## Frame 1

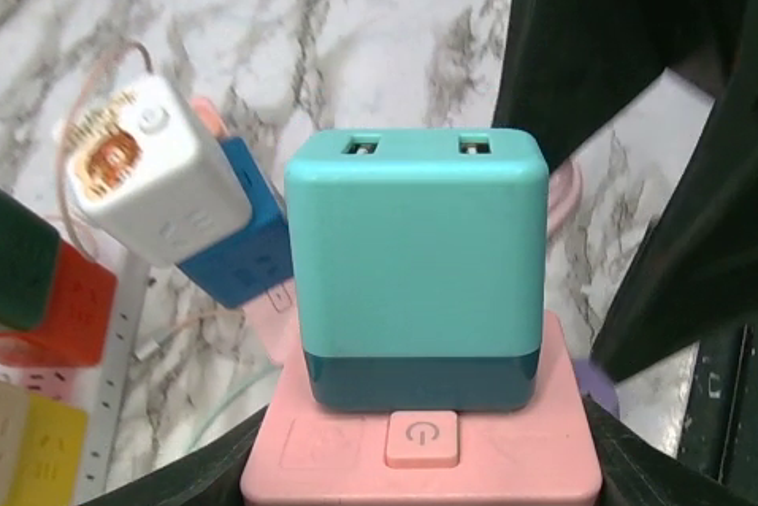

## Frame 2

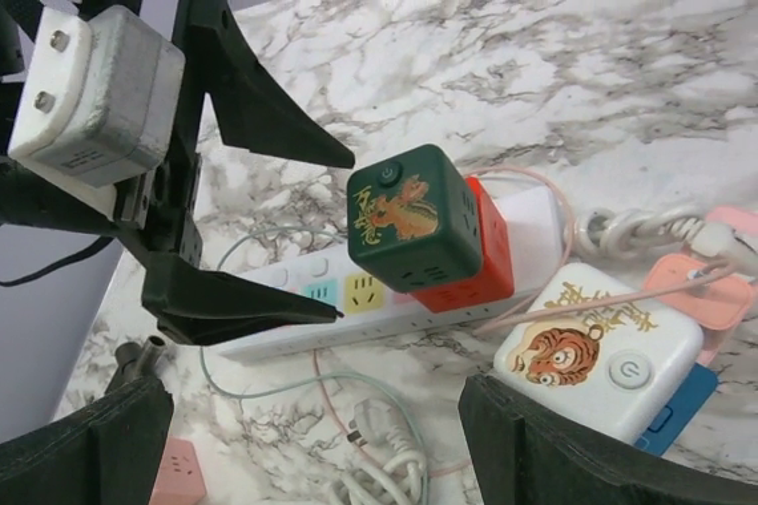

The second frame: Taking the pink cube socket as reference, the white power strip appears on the right side in the photo.
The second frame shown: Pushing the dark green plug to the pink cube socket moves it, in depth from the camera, farther
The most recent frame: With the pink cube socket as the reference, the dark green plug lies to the right in the picture.
